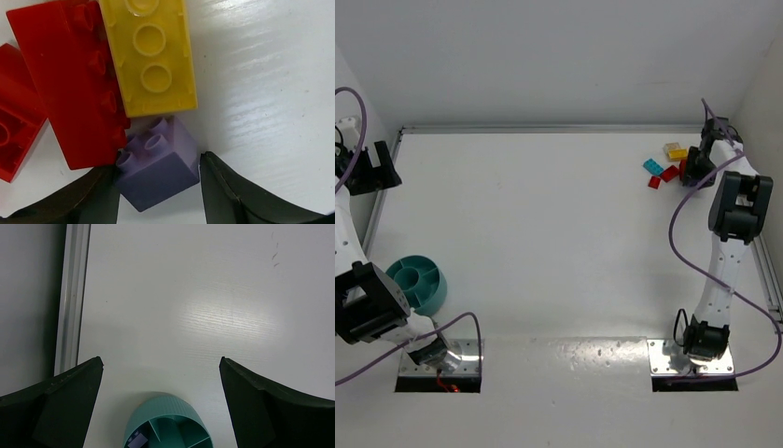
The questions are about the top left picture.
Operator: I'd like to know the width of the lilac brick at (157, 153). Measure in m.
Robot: Roughly 0.042 m
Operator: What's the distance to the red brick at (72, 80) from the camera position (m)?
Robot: Roughly 0.102 m
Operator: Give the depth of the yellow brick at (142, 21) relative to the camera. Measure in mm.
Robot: Roughly 109 mm
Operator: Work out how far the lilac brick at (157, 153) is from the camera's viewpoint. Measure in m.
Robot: Roughly 0.119 m
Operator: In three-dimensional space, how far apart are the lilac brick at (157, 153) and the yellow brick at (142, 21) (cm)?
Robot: Roughly 5.3 cm
